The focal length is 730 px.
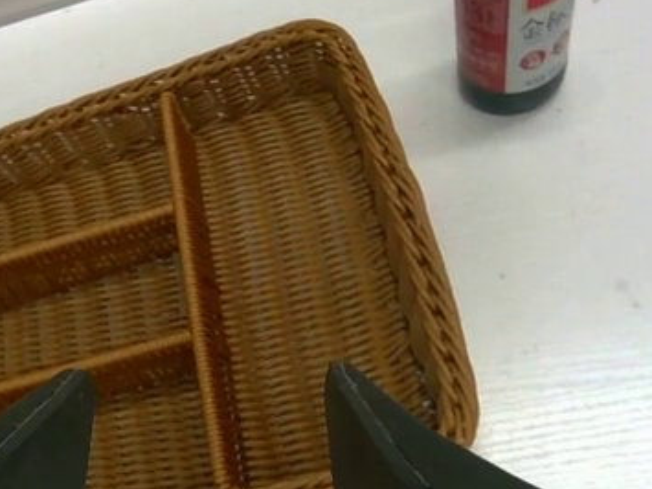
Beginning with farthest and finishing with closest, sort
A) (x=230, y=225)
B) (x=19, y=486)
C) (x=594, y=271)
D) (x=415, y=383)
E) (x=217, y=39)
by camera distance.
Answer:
(x=217, y=39), (x=230, y=225), (x=594, y=271), (x=415, y=383), (x=19, y=486)

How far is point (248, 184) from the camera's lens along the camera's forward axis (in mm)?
480

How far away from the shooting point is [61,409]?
0.390 feet

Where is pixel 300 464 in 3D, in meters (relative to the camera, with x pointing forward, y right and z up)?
(0.389, -0.014, -0.120)

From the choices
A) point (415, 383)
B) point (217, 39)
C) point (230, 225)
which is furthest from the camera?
point (217, 39)

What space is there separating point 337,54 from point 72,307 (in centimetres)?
23.4

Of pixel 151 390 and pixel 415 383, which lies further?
pixel 151 390

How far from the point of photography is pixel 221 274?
0.45m

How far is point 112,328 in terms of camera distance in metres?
0.45

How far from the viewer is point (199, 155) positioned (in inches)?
19.60

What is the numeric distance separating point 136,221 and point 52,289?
93 mm

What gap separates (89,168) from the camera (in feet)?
1.67

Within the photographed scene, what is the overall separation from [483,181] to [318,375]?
0.16 m

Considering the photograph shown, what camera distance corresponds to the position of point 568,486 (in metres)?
0.37

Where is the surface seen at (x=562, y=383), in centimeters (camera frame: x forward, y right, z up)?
(39.4, 12.3, -7.3)

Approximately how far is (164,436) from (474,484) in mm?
355

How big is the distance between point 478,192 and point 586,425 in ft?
0.49

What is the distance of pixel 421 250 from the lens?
0.38 meters

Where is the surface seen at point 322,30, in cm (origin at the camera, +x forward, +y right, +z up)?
(45.9, -0.3, 13.2)

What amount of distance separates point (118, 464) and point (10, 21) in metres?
0.43

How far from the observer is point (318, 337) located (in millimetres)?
421

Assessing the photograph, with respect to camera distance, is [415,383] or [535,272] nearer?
[415,383]
